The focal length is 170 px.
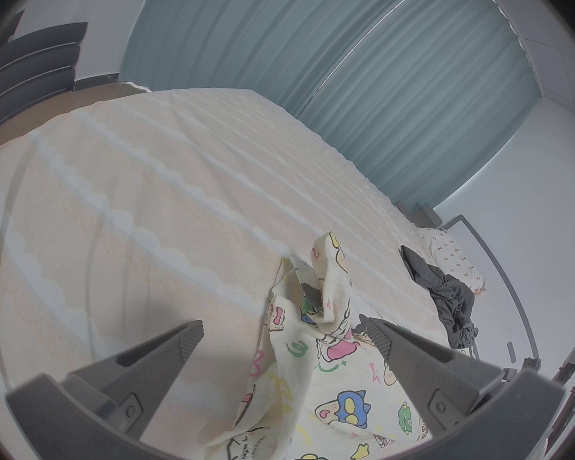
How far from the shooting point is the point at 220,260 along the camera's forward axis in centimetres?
14.6

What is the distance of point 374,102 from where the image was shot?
104.4 centimetres

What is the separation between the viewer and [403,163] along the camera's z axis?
52.55 inches

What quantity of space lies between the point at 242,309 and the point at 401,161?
1.728m

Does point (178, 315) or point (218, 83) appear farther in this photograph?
point (218, 83)

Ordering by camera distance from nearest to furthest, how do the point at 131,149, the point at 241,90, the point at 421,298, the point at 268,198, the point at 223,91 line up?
the point at 131,149, the point at 268,198, the point at 421,298, the point at 223,91, the point at 241,90

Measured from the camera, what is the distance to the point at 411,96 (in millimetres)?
947

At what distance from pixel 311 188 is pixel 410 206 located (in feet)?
6.120

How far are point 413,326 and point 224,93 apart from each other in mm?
894

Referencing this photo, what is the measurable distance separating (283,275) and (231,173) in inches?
6.24

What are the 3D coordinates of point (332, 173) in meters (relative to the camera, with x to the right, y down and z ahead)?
(0.154, -0.192, 0.574)

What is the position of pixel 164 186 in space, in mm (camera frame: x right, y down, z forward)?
(-126, -45, 153)

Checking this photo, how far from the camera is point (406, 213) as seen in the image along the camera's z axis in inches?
61.59

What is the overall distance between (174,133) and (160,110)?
0.293 ft

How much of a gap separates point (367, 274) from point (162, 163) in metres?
0.349

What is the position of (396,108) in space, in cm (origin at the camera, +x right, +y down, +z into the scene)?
(82.7, -92.9, 104.0)

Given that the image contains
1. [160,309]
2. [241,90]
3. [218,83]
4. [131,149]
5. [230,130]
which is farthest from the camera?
[218,83]

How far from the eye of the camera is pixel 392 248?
1.637ft

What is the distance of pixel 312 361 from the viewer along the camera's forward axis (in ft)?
0.348

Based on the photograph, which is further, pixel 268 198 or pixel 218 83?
pixel 218 83

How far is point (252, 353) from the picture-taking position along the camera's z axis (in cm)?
11.0

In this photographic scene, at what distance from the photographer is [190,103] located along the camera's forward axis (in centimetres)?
31.2
